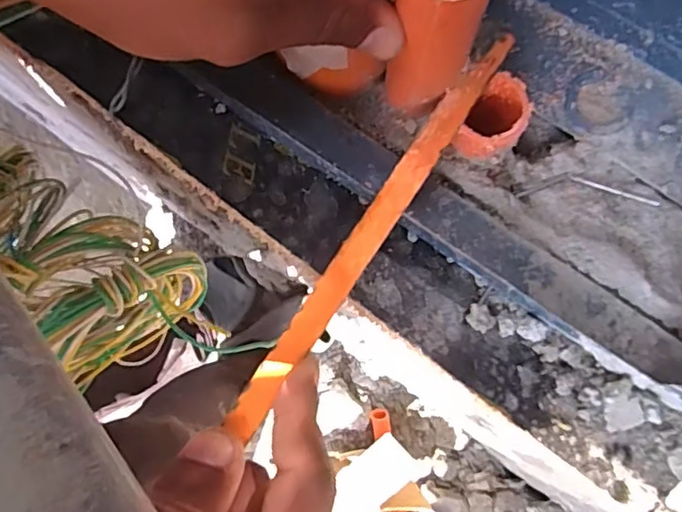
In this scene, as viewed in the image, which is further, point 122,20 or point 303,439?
point 303,439

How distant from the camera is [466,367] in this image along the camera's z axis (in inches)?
9.19

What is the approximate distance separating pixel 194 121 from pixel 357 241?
9.7cm

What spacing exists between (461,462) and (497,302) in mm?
1013

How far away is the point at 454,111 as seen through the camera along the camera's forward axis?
237mm

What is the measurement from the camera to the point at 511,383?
0.23 meters

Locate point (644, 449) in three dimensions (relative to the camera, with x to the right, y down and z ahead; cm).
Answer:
(11.6, 7.4, 22.5)

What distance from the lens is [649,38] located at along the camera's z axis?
248 mm

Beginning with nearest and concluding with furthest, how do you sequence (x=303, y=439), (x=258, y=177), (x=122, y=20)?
(x=122, y=20) < (x=303, y=439) < (x=258, y=177)

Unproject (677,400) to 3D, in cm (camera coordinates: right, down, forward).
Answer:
(12.4, 5.3, 21.6)

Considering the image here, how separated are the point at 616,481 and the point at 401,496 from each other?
2.597 feet

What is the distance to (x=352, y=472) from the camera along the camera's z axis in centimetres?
93.5

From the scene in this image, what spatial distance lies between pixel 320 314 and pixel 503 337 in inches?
2.99

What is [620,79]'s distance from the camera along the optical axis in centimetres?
26.0

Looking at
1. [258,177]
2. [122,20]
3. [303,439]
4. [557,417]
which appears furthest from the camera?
[258,177]

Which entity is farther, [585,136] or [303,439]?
[585,136]

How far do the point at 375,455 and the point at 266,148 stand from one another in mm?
784

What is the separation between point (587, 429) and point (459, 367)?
0.176ft

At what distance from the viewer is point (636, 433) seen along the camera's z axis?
8.92 inches

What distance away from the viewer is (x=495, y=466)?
1170 mm

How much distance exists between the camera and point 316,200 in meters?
0.25

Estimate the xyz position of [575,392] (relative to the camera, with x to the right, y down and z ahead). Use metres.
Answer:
(0.092, 0.054, 0.233)

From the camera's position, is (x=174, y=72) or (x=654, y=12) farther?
(x=174, y=72)
